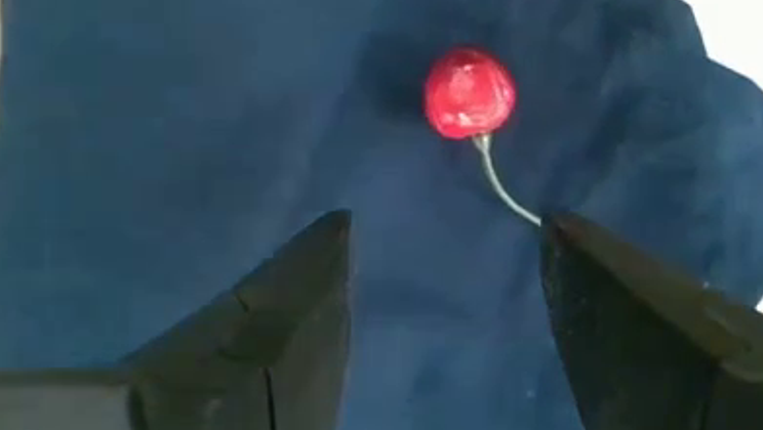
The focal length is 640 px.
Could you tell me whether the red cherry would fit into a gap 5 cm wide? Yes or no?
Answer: Yes.
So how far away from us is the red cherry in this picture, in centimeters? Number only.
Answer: 15.0
